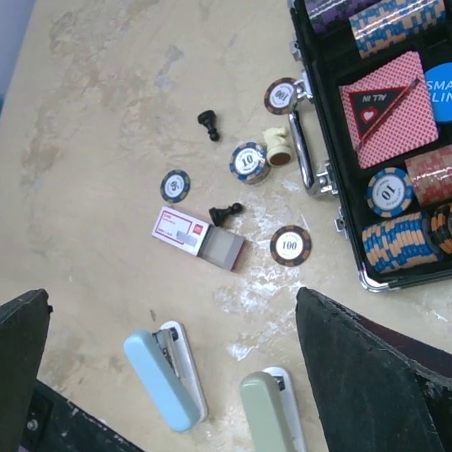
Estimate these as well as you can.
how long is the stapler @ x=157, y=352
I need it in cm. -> ~9.6 centimeters
